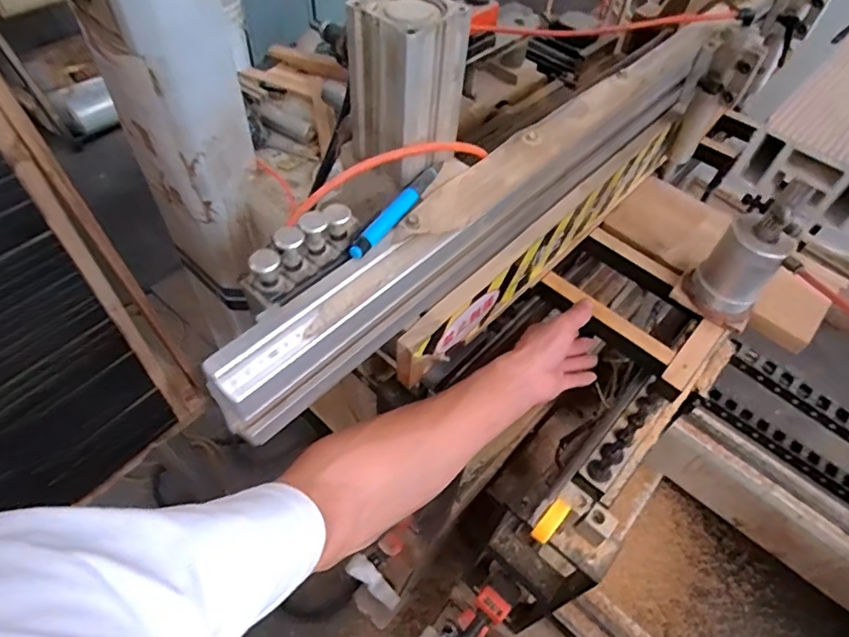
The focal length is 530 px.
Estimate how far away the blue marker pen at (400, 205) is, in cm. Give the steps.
Edge pixels: (349, 258), (441, 165)
Actual size parallel to the image plane: about 9.9 cm
Apparent size = sqrt((441 - 349)^2 + (258 - 165)^2) = 131 px
Depth = focal length * actual size / apparent size = 530 * 9.9 / 131 = 40.1 cm
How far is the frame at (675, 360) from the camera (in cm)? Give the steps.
Edge pixels: (544, 274), (696, 389)
Actual size parallel to the image plane: about 24.6 cm
Apparent size = sqrt((696 - 544)^2 + (389 - 274)^2) = 191 px
Depth = focal length * actual size / apparent size = 530 * 24.6 / 191 = 68.3 cm
